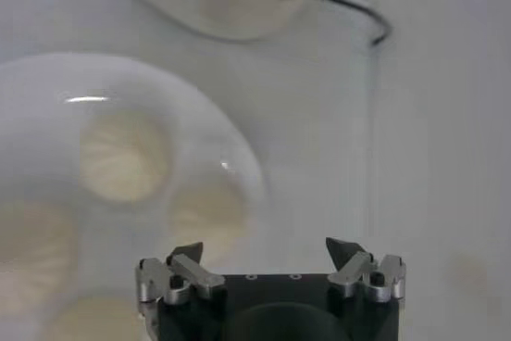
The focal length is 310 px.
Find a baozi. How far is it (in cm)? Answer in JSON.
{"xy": [122, 159], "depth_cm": 28.1}
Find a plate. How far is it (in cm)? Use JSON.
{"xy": [9, 94], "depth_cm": 22.8}
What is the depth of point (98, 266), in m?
0.265
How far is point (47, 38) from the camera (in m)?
0.262
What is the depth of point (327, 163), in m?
0.425
